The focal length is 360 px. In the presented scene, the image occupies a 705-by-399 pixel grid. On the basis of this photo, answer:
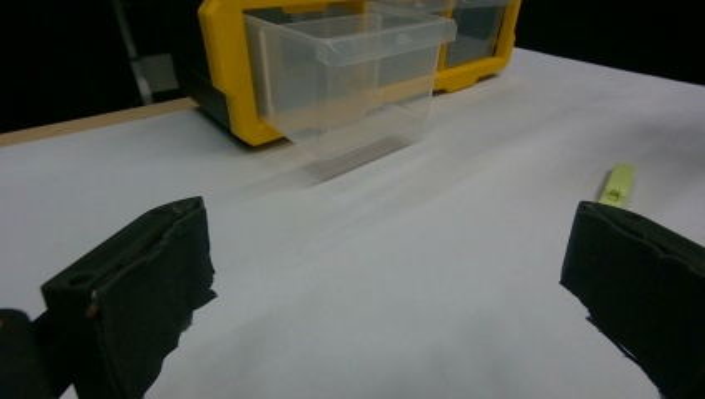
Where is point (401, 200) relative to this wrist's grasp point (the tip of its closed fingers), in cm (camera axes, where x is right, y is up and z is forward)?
(2.5, 0.7, 14.0)

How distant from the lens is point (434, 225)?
0.23 m

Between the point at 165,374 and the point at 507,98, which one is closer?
the point at 165,374

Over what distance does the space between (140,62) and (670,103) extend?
163.5 centimetres

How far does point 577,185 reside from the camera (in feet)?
0.90

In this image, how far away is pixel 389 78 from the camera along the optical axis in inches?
10.07

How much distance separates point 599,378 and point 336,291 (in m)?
0.12

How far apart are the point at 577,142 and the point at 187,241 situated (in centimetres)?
36.0

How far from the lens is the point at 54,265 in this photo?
0.650 feet

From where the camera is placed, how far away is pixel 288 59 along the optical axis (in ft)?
0.76

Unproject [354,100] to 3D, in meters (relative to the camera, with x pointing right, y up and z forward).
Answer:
(0.002, 0.067, 0.244)

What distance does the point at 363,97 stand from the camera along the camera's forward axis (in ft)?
0.81

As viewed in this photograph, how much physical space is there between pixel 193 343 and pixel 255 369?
0.03 metres

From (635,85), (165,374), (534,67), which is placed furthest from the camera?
(534,67)

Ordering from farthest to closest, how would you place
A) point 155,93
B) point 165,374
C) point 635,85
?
1. point 155,93
2. point 635,85
3. point 165,374

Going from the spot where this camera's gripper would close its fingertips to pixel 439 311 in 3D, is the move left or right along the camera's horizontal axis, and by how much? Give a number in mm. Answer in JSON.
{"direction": "right", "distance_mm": 33}

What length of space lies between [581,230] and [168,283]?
91mm

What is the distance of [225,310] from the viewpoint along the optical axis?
6.93 inches

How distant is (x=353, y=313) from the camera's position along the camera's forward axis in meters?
0.18

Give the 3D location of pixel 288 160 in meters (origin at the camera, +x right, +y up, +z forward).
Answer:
(-0.053, 0.033, 0.299)

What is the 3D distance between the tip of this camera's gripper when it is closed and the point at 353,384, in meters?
0.08

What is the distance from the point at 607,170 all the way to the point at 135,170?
379 mm

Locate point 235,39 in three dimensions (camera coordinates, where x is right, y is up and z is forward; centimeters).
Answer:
(-8.2, 11.3, 25.1)

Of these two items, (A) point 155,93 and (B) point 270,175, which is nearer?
(B) point 270,175

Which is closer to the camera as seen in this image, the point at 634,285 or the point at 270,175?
the point at 634,285

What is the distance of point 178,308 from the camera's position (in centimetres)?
7.6

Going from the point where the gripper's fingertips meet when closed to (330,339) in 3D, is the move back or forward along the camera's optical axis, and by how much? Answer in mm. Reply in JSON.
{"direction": "forward", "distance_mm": 51}
